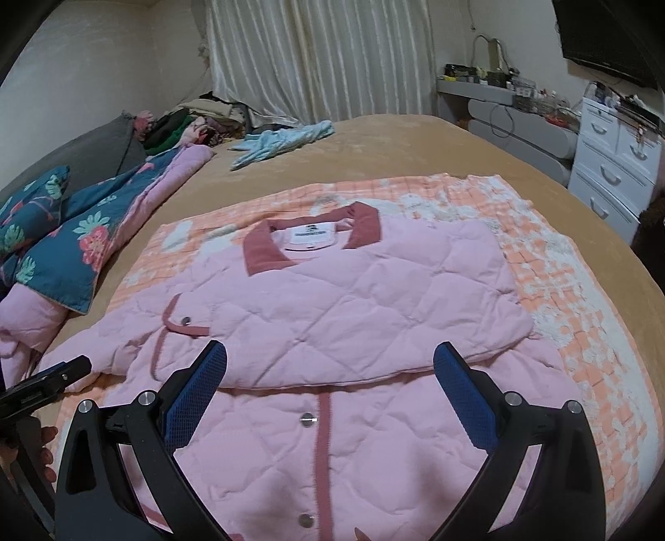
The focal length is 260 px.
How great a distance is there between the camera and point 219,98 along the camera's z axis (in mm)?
1915

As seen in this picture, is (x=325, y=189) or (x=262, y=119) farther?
(x=262, y=119)

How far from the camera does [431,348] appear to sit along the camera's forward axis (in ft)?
0.711

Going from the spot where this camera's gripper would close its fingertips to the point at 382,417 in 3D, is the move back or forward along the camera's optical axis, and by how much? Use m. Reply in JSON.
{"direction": "forward", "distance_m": 0.068}

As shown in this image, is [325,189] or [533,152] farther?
[533,152]

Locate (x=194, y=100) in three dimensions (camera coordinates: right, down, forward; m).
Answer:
(-1.237, -1.561, 1.680)

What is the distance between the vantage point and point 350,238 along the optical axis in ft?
1.267

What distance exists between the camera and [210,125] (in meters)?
1.679

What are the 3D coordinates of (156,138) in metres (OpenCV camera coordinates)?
(-1.364, -1.051, 1.441)

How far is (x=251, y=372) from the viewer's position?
0.228m

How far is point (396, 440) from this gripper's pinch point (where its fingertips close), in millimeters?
128

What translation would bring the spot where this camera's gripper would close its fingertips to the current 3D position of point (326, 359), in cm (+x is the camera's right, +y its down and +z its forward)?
(-0.5, 4.3, 9.7)

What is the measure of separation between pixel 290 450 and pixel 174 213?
820mm

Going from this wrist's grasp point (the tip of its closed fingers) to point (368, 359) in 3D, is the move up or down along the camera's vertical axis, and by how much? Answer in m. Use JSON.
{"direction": "down", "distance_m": 0.042}

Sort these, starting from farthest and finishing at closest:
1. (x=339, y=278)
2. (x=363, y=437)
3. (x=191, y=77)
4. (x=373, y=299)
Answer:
(x=191, y=77), (x=339, y=278), (x=373, y=299), (x=363, y=437)

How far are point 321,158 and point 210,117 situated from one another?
158.5 cm

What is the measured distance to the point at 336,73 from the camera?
193.7 centimetres

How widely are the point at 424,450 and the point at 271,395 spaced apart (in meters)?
0.155

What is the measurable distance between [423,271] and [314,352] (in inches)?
6.12

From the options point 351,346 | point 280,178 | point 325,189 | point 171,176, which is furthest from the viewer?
point 171,176

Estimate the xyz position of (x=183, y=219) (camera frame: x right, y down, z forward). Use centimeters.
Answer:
(-43.9, -15.7, 65.7)

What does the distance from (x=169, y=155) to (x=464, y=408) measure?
4.883 feet

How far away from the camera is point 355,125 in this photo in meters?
1.195

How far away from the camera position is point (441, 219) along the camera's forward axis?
17.19 inches

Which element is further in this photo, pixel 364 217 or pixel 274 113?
pixel 274 113

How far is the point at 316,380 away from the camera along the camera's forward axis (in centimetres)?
22.3

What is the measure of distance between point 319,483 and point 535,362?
0.780ft
